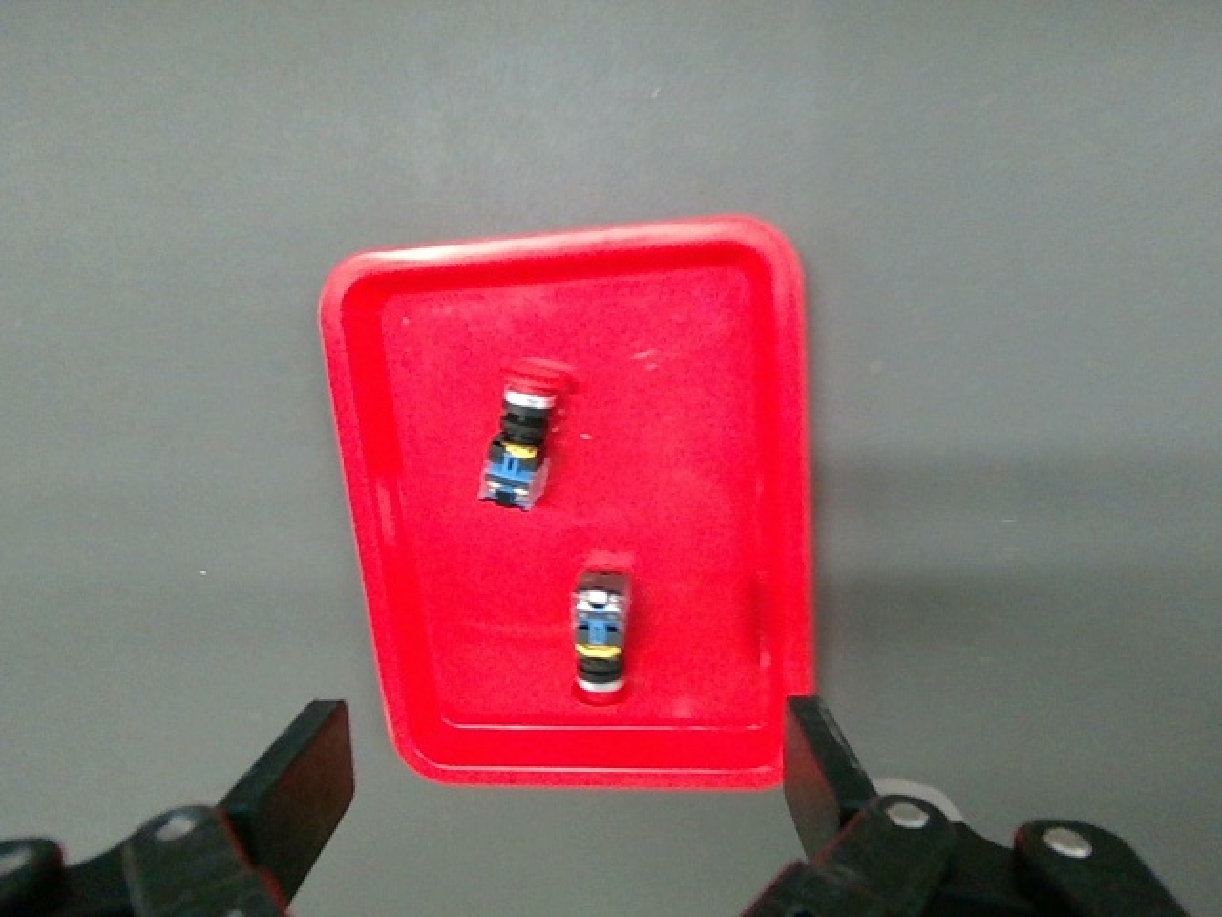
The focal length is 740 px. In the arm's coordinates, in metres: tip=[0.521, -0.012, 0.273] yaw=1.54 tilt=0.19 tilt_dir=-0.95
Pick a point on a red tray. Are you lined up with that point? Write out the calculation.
Red tray: pixel (676, 444)
Where the gripper would land: (670, 476)
Gap right in the image ~ 0.004 m
Gap up in the image ~ 0.019 m
Image right, in the arm's axes = (cos(yaw), sin(yaw)) = (cos(1.54), sin(1.54)) = (0.031, 1.000)
Image up, in the arm's axes = (-sin(yaw), cos(yaw)) = (-1.000, 0.031)
Move = gap right * image right + gap up * image up = 0.004 * (0.031, 1.000) + 0.019 * (-1.000, 0.031) = (-0.019, 0.005) m
Target = tip + move = (0.521, -0.012) + (-0.019, 0.005) = (0.502, -0.007) m
Length of the move = sqrt((-0.019)**2 + 0.005**2) = 0.01965 m
Lined up (within 0.02 m)? 0.01965 < 0.02, so yes
